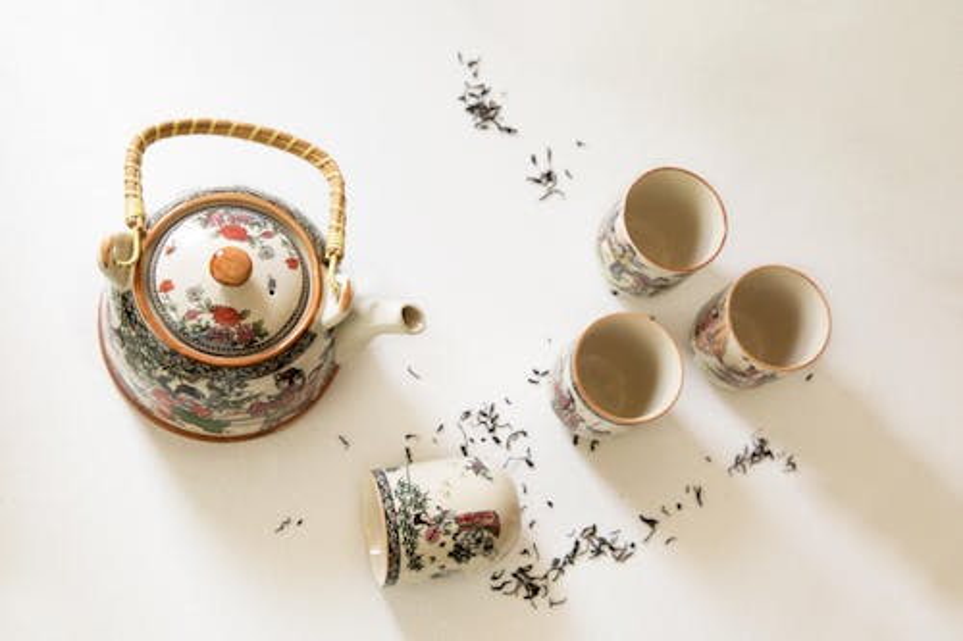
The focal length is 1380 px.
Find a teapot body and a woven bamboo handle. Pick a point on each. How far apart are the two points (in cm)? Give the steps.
Teapot body: at (199, 378), depth ≈ 64.9 cm
Woven bamboo handle: at (235, 133), depth ≈ 65.3 cm
Difference across the image ≈ 11.7 cm
Depth difference = 65.3 - 64.9 = 0.4 cm
Distance = √(difference across the image² + depth difference²) = √(11.7² + 0.4²) = 11.7 cm
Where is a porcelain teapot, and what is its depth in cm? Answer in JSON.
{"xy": [230, 297], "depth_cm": 62.7}
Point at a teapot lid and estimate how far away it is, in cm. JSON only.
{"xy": [230, 278], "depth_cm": 61.6}
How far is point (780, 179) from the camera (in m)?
0.83
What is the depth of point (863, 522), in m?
0.79
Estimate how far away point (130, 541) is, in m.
0.72
